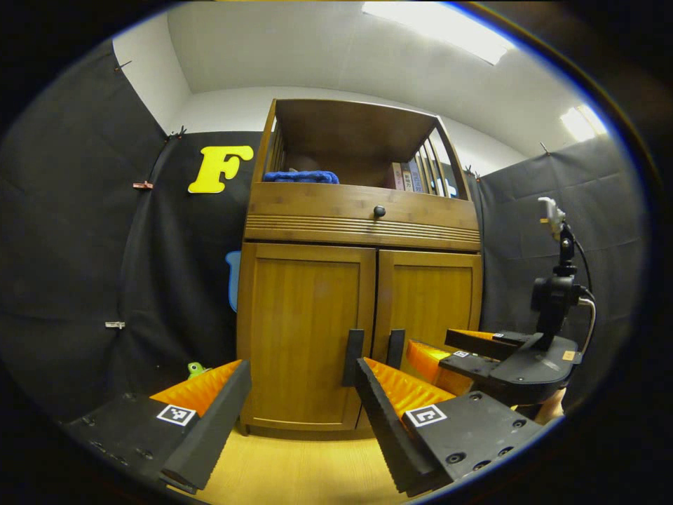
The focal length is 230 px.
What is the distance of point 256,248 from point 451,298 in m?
0.46

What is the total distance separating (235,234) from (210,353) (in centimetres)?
58.0

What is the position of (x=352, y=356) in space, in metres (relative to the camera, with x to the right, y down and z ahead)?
(0.038, 0.231, 0.399)

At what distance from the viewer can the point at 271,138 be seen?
638 millimetres

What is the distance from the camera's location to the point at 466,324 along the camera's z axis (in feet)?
1.55

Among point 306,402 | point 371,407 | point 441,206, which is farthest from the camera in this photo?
point 441,206

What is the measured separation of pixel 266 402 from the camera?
39.1cm

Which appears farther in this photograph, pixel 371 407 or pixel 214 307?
pixel 214 307

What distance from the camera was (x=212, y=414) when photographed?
6.2 cm

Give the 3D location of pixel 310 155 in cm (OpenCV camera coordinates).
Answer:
(-10.0, -49.2, 91.2)

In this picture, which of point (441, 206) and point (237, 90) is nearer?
point (441, 206)

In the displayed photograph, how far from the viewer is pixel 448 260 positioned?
482 mm

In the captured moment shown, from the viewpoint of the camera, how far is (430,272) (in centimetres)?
47.6

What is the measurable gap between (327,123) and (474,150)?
5.015 feet

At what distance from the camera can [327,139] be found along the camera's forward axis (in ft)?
2.68

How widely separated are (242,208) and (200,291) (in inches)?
16.80

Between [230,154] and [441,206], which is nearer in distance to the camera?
[441,206]

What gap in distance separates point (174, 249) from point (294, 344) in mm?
699

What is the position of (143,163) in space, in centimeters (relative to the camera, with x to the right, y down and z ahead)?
(-87.6, -49.4, 67.6)

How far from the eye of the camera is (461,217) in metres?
0.50

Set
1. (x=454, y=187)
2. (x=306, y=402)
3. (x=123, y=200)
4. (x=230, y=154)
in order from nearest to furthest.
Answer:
(x=306, y=402) < (x=123, y=200) < (x=230, y=154) < (x=454, y=187)

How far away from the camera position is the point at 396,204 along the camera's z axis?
490 millimetres

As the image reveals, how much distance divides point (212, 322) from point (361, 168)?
968 mm
